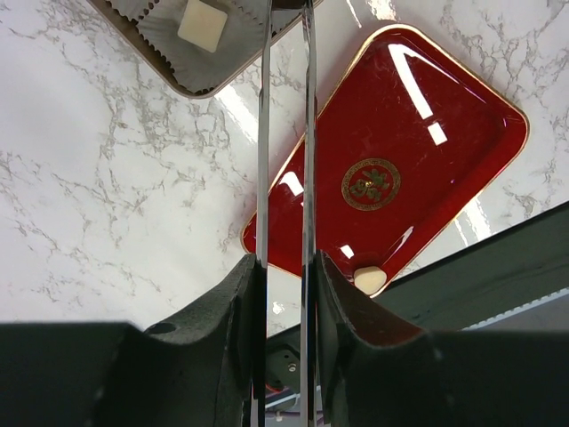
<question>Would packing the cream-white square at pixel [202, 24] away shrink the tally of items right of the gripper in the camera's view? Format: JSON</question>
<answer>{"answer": "no"}</answer>
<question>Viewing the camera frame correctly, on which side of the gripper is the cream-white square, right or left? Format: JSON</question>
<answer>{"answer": "left"}</answer>
